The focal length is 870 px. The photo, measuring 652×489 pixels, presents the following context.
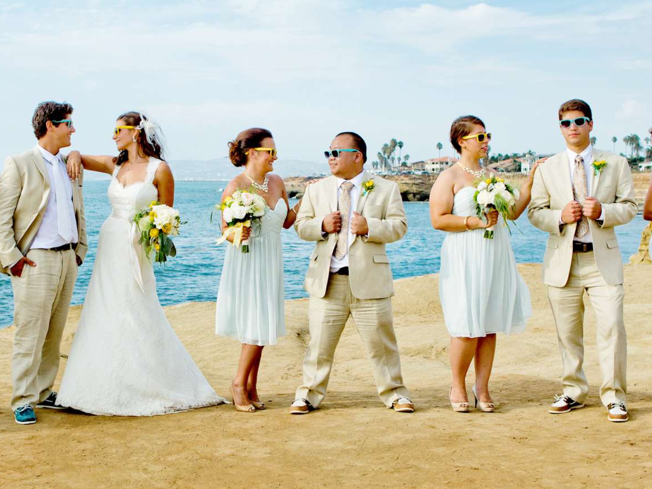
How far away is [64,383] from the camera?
7.50 m

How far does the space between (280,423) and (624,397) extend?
2763 millimetres

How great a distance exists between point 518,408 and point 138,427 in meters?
3.25

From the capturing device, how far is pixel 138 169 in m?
7.40

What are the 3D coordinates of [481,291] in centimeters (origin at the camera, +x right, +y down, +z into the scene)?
(128, 39, 748)

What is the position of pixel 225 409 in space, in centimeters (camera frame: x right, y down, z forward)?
(-89, 145, 770)

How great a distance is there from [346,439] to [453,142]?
2737 millimetres

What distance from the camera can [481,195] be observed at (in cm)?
732

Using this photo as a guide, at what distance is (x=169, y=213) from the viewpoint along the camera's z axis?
279 inches

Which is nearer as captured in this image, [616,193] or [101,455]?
[101,455]

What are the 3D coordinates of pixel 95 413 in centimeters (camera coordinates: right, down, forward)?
(-199, 146, 739)

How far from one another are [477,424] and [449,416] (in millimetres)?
350

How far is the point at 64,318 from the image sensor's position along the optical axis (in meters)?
7.64

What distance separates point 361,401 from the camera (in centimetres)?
812

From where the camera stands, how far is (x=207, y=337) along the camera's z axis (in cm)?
1330

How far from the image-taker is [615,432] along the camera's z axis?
270 inches

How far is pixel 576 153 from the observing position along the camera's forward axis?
759 cm

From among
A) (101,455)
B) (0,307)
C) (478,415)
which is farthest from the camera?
(0,307)

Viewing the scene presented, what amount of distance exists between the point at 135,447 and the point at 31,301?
1680mm

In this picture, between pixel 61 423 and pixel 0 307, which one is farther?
pixel 0 307

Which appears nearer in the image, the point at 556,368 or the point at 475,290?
the point at 475,290

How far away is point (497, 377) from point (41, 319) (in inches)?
193

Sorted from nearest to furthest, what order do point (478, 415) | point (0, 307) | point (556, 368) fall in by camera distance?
point (478, 415) → point (556, 368) → point (0, 307)
